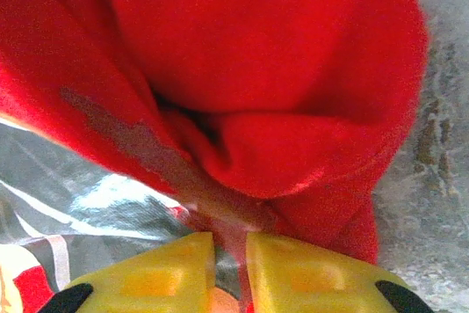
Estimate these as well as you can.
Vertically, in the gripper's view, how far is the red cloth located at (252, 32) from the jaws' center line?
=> Viewed through the wrist-mounted camera, the red cloth located at (252, 32) is displaced vertically from the gripper's boresight by 5.8 centimeters up.
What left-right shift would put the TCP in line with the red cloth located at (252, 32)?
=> The left/right gap between the gripper fingers and the red cloth located at (252, 32) measures 0.3 centimeters right.
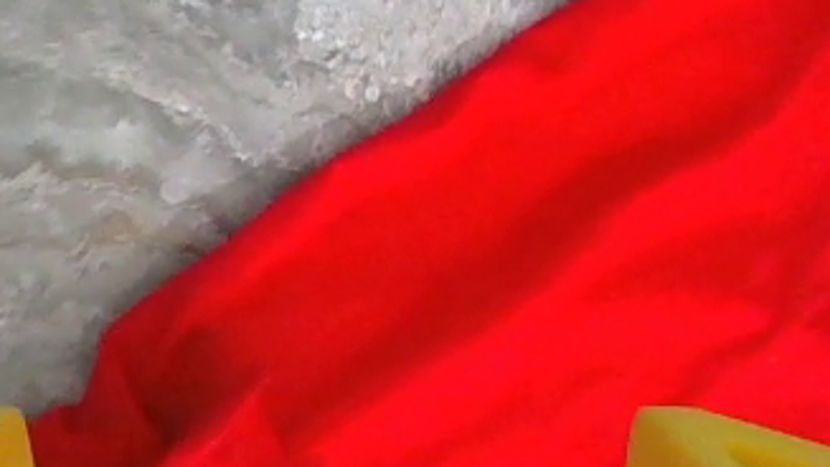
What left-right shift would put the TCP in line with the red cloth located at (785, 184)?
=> The left/right gap between the gripper fingers and the red cloth measures 12.7 centimeters right.
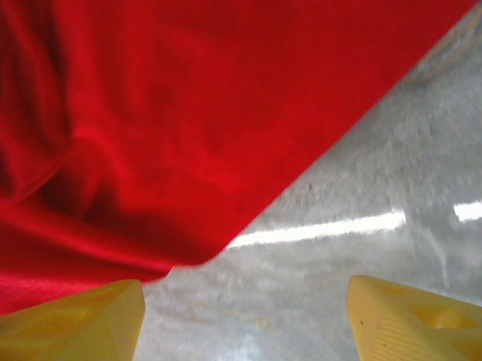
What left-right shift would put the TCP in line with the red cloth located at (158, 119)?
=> The left/right gap between the gripper fingers and the red cloth measures 3.9 centimeters left.
